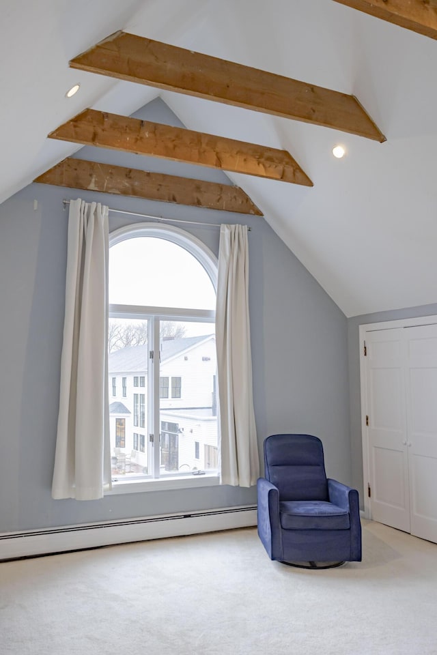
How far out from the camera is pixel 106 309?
4184 mm

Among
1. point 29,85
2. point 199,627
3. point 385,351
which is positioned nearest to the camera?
point 29,85

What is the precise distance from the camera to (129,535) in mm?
4188

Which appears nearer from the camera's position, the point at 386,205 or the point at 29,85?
the point at 29,85

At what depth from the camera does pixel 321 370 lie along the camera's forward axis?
518 centimetres

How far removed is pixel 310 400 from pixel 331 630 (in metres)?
2.52

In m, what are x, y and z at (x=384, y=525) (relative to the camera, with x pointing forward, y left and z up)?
(4.71, -1.54, -1.83)

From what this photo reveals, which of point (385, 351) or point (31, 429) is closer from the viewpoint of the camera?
point (31, 429)

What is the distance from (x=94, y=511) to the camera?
13.5 feet

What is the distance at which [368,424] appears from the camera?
503cm

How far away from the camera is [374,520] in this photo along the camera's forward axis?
15.9 feet

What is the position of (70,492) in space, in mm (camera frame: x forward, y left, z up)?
(3934, 1142, -1274)

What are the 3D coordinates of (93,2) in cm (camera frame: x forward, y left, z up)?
(213, 52, 136)

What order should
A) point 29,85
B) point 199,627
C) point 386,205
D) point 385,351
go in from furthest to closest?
point 385,351
point 386,205
point 199,627
point 29,85

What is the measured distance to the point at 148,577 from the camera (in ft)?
11.4

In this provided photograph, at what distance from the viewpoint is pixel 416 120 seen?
10.2 feet

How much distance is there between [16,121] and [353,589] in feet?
11.2

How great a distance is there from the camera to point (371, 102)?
3.26m

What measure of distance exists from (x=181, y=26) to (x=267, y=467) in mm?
3445

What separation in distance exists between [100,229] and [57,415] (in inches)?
60.8

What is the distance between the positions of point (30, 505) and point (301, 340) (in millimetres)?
2866

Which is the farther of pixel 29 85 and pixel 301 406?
pixel 301 406

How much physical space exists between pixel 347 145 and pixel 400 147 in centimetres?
42
